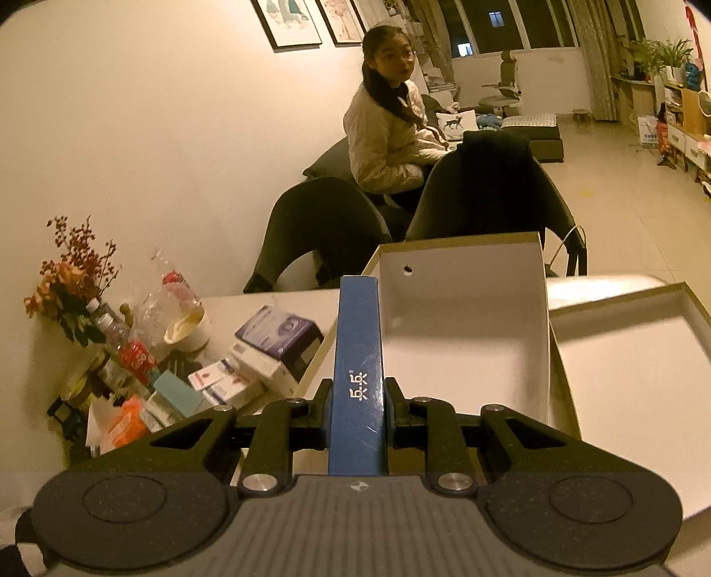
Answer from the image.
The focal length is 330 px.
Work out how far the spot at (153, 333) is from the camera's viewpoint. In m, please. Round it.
0.63 m
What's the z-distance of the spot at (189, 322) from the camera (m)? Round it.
0.71 m
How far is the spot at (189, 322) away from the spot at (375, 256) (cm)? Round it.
49 cm
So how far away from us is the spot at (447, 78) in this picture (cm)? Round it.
347 cm
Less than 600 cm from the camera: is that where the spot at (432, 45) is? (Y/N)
Y
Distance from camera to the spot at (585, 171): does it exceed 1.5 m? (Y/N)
Y
